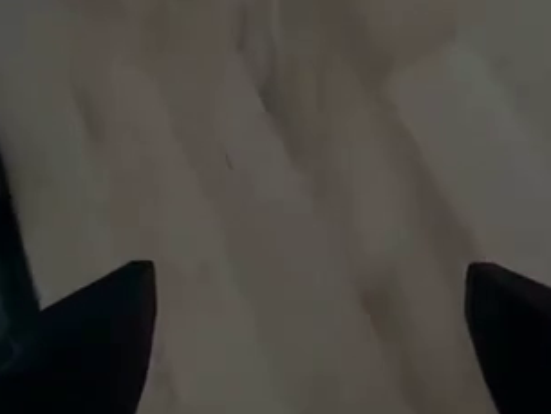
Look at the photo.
Tell me how much more distant pixel column 241, row 51 is than pixel column 2, row 367. Use inches.
Pixel column 241, row 51 is 8.9 inches farther back.
Tell me how much more distant pixel column 55, row 87 is than pixel column 405, row 44. Use inches.
Pixel column 55, row 87 is 2.4 inches farther back.
Tell me how much more distant pixel column 201, row 85 is than pixel column 318, row 353. Use inches.
Pixel column 201, row 85 is 1.7 inches farther back.
Along the viewing direction, how far away is pixel column 470, row 152 (inches)?
Its depth is about 9.7 inches.
